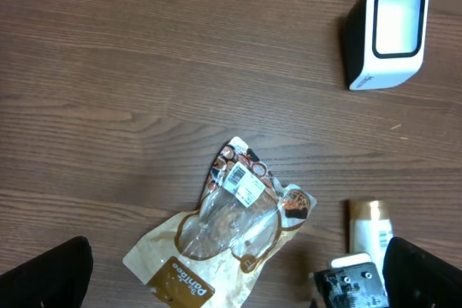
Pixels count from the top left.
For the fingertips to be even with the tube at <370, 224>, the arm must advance 22.2 centimetres.
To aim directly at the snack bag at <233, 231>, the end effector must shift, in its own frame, down.
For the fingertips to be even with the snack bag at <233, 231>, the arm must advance 20.6 centimetres.
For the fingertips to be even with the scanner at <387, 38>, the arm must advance 32.4 centimetres.
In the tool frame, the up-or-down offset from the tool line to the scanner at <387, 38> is 5.0 centimetres up.
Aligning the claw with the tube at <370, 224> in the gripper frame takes 18.2 centimetres right and 17.5 centimetres down.
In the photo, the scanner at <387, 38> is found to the right of the gripper.
